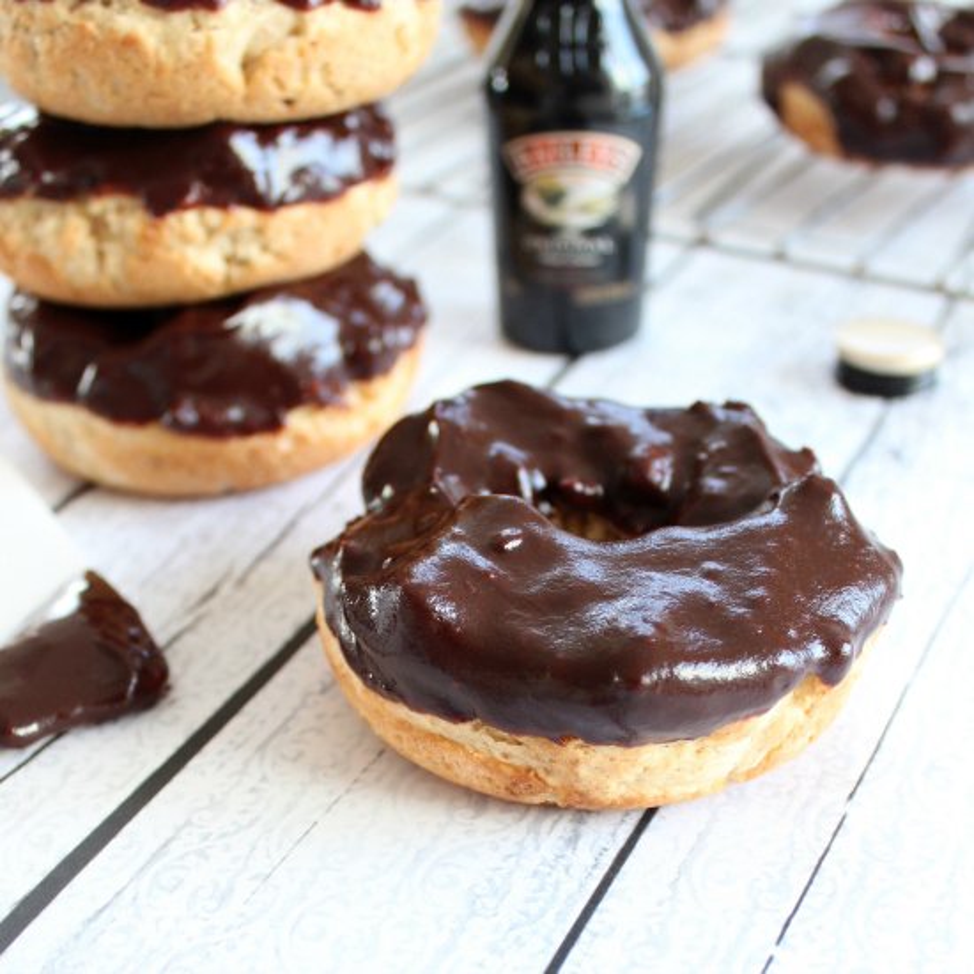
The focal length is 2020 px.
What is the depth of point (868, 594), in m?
0.334
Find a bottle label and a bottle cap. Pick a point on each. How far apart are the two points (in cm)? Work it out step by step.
Bottle label: pixel (572, 177), depth ≈ 43.8 cm
Bottle cap: pixel (888, 356), depth ≈ 44.2 cm
Gap across the image ≈ 7.9 cm
Depth gap = 44.2 - 43.8 = 0.4 cm
Straight-line distance = √(gap across the image² + depth gap²) = √(7.9² + 0.4²) = 7.9 cm
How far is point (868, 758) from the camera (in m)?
0.351
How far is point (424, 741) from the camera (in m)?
0.336
